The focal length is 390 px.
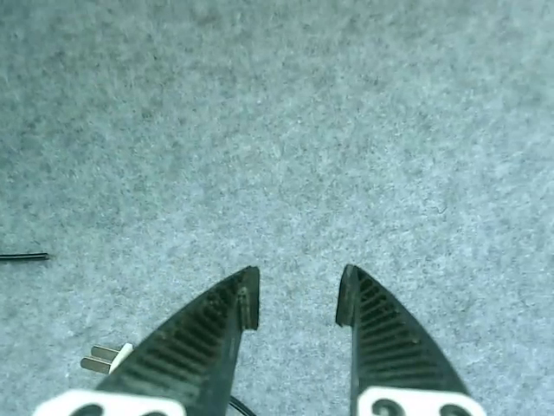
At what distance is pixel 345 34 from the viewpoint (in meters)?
0.189

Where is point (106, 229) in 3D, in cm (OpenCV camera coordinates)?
(-9.3, 1.1, 20.1)

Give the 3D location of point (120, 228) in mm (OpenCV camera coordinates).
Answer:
(-86, 10, 201)

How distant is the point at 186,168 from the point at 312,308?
0.324 ft

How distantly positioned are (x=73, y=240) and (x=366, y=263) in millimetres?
153

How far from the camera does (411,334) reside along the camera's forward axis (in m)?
0.097

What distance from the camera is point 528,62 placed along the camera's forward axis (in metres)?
0.193

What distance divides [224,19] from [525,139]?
6.30 inches

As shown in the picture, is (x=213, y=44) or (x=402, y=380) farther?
(x=213, y=44)

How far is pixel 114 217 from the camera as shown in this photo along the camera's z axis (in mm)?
200

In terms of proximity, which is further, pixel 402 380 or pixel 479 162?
pixel 479 162

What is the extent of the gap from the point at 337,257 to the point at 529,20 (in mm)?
150

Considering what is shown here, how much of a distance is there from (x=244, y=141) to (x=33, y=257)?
0.124 metres

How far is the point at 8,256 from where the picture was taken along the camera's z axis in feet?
0.650

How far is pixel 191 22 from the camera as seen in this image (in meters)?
0.187

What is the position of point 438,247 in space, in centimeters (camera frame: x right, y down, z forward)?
(7.9, 2.0, 20.5)

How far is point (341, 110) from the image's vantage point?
7.65 inches

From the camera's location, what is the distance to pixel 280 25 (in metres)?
0.188

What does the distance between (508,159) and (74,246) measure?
0.227m

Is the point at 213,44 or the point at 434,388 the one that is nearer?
the point at 434,388

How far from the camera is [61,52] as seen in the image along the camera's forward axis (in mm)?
189
